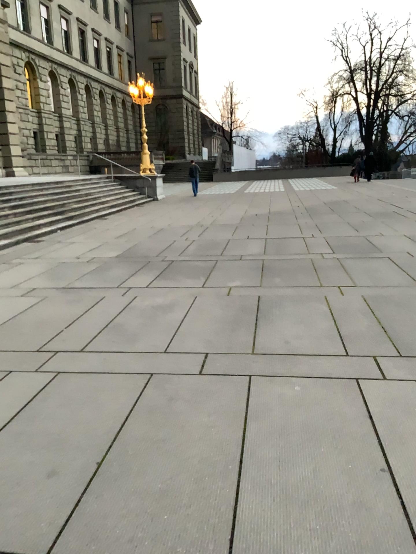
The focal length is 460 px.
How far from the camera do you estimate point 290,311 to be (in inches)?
189

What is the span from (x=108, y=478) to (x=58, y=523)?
330 mm

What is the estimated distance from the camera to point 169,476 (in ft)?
7.62

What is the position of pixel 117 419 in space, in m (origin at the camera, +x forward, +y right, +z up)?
(2.87, -0.56, -0.93)

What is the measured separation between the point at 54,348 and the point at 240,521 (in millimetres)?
2571

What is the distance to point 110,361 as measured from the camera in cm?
375

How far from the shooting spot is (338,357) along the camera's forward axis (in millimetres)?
3631

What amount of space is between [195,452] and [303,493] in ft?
2.05

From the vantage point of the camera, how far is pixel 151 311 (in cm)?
498

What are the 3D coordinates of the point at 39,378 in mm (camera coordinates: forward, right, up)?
(3494, -1270, -815)

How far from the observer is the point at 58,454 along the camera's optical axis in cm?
255

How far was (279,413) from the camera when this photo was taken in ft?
9.39

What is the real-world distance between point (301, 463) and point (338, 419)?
1.63 feet

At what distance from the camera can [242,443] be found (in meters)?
2.56

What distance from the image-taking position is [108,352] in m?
3.93

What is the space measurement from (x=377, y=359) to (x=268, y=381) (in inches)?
35.6

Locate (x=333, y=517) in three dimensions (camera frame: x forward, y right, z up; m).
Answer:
(2.01, 0.55, -1.07)
